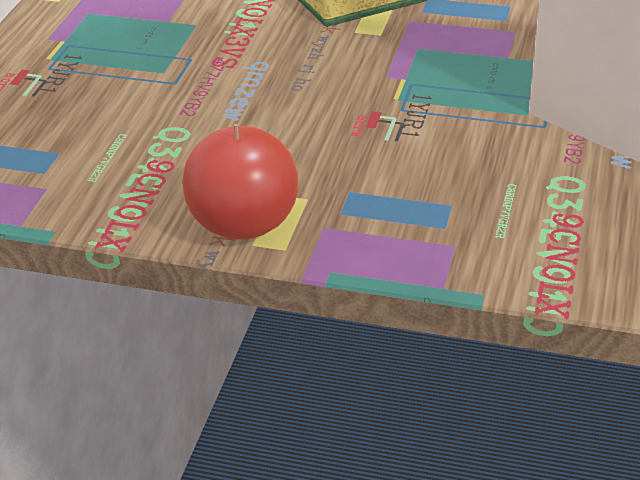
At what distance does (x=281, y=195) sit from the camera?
31.55 inches

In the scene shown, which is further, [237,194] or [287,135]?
[287,135]

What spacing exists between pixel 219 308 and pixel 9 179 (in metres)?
0.967

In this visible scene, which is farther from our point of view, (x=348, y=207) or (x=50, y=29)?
(x=50, y=29)

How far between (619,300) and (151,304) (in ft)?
2.878

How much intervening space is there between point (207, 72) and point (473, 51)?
218mm

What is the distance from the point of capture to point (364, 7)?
106.4cm

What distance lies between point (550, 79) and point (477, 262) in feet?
0.596

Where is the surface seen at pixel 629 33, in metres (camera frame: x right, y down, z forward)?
(0.210, -0.140, 0.845)

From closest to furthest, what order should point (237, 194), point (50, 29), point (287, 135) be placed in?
point (237, 194), point (287, 135), point (50, 29)

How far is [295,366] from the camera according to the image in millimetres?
1951

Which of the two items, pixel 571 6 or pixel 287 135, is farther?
pixel 287 135

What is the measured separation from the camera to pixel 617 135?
0.896 meters

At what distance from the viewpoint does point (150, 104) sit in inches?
38.22

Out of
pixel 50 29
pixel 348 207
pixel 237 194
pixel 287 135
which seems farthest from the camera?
pixel 50 29

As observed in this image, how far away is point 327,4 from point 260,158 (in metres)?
0.294

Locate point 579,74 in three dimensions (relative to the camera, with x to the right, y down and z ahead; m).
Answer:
(0.186, -0.119, 0.893)

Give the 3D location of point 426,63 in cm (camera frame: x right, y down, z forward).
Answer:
(8.6, -14.3, 100.8)

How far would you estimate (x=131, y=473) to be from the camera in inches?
61.92

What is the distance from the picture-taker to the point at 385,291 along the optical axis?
0.790 m

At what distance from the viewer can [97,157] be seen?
91.6cm

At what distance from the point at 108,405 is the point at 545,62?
2.499ft

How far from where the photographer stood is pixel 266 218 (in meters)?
0.802
